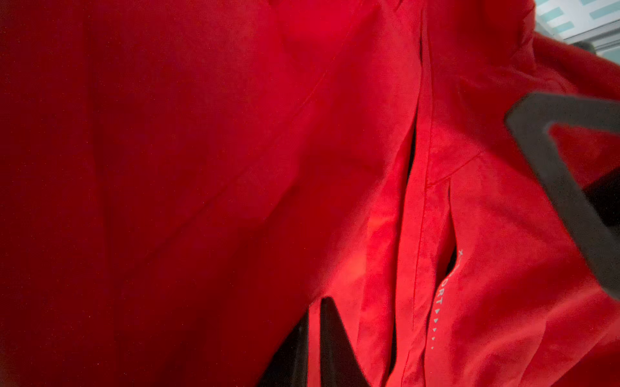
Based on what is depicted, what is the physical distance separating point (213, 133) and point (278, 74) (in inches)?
1.55

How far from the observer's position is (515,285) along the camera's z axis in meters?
0.163

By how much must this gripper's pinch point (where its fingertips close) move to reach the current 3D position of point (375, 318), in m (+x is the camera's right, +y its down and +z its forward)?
(0.044, 0.035, 0.056)

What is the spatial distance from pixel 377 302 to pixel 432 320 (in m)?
0.048

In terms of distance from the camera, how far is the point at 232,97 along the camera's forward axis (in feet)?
0.312

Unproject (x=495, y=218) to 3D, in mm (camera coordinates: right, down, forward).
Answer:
(135, 21, 160)

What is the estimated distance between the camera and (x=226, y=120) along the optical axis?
0.318 ft

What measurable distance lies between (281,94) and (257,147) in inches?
1.06

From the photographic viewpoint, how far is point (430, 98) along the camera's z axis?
0.467 feet

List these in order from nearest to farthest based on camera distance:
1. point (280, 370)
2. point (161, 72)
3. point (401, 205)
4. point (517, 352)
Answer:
point (280, 370)
point (161, 72)
point (401, 205)
point (517, 352)

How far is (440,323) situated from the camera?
16.3 centimetres

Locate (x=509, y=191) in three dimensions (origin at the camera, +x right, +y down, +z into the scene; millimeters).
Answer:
(140, 2, 155)

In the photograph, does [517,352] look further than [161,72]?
Yes

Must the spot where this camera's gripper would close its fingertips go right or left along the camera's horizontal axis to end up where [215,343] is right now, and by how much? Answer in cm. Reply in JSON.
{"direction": "left", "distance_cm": 3.4}

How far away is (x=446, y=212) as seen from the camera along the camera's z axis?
0.150 m

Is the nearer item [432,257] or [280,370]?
[280,370]

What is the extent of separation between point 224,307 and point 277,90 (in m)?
0.093

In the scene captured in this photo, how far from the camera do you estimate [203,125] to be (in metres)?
0.094

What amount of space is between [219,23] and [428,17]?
0.137 metres

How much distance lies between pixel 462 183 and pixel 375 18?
0.380 ft

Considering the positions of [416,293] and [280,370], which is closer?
[280,370]

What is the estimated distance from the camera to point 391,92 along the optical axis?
0.116m

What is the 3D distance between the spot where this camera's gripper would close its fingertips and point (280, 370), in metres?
0.033

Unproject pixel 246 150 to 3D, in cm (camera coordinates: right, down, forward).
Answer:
(-3.1, -1.7, 10.3)

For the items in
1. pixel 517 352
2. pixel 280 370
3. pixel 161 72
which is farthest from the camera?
pixel 517 352

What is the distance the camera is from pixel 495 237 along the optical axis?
0.534 feet

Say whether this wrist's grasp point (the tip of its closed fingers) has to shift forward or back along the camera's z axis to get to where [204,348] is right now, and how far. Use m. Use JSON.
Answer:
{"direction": "back", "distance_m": 0.027}
